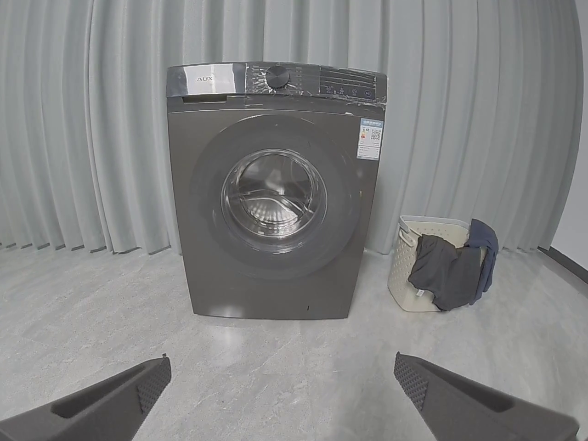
With the basket at [450, 229] as the reference, the washing machine at [276, 146] lies to the left in the picture.
Vertical direction in the photo, the basket at [450, 229] to the washing machine at [276, 146]: up.
In this photo, the way the washing machine at [276, 146] must go, left or right, to reach the printed label is right.
The basket at [450, 229] is the target; the vertical direction the printed label needs to travel in the image is down.
toward the washing machine at [276, 146], the camera-relative depth direction for the basket at [450, 229]: closer
Pushing the printed label to the basket at [450, 229] moves it, in depth from the camera, farther
